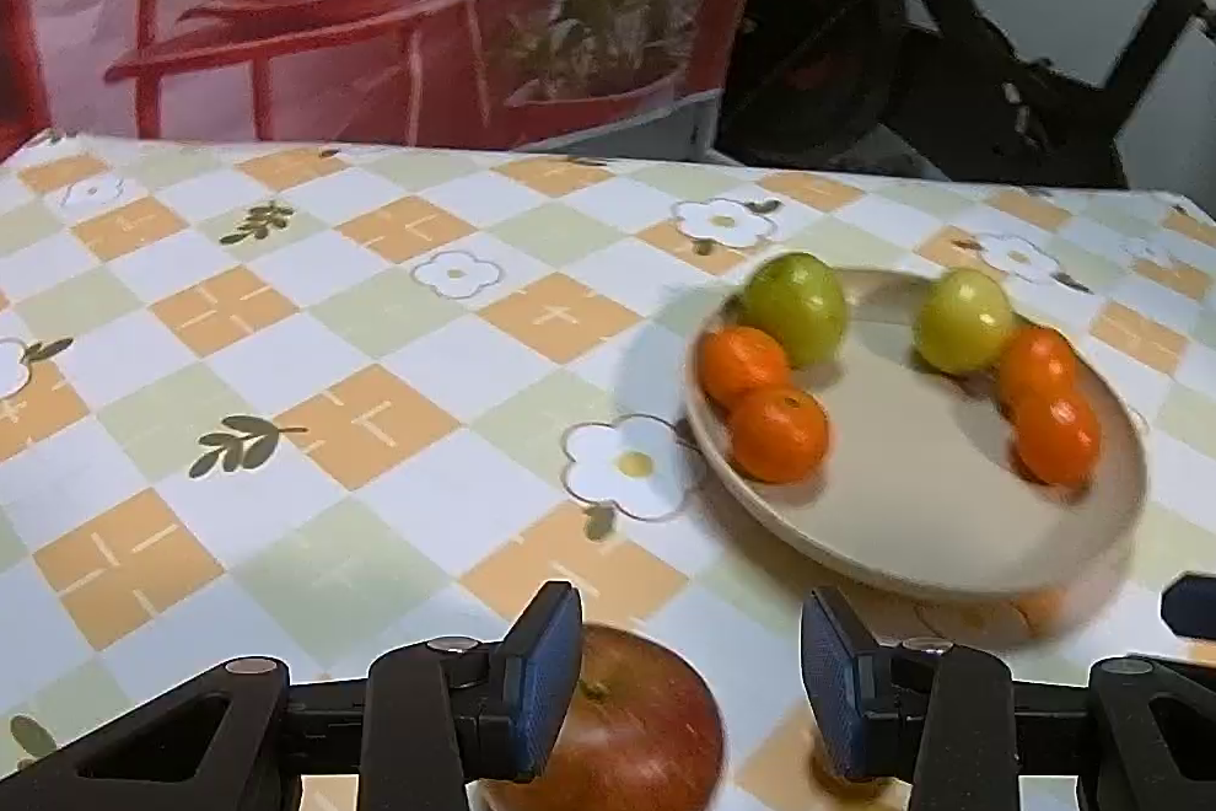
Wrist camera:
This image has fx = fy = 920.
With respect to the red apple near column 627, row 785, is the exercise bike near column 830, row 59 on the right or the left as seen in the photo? Right.
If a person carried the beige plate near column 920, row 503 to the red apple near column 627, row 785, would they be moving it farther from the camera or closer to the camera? Closer.
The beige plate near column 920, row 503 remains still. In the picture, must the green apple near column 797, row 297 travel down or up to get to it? Down.
